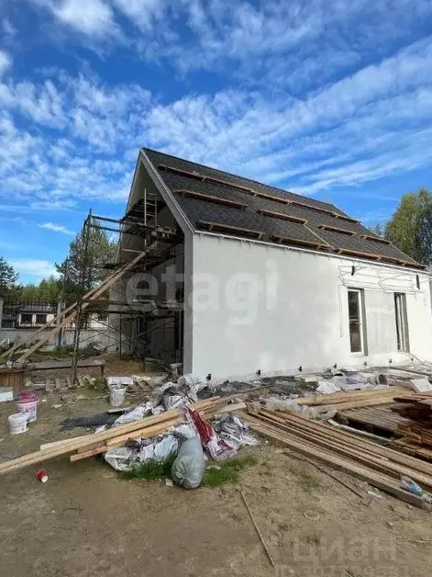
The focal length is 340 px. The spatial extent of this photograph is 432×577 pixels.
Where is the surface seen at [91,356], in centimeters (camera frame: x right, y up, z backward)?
(-588, -316, -1561)

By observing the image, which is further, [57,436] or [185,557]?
[57,436]

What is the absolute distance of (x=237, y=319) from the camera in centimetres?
969

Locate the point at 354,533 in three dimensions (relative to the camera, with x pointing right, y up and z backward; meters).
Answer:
(1.26, -2.23, -3.12)

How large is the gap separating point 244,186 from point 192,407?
11.2 metres

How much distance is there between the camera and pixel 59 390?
8.70 metres

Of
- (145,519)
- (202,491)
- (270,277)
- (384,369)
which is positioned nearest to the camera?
(145,519)

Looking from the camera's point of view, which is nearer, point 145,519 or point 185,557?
point 185,557

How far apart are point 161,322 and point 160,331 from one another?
0.40 m

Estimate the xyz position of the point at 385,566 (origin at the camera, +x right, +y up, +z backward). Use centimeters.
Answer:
(132, -216, -267)

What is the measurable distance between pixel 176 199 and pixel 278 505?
851 centimetres

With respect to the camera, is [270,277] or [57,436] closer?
[57,436]

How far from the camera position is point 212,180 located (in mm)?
13457

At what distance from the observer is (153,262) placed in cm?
1354

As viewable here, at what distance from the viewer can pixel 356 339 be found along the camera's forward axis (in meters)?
13.0

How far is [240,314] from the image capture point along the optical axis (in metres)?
9.75

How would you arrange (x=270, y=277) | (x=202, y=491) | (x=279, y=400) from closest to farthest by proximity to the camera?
(x=202, y=491), (x=279, y=400), (x=270, y=277)

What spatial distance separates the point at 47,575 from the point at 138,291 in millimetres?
13294

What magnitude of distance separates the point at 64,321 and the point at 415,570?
9.48 m

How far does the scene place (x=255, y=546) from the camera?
9.50 feet

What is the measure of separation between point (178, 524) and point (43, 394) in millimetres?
6585

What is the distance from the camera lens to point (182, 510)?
3.44m

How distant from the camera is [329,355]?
38.4 ft
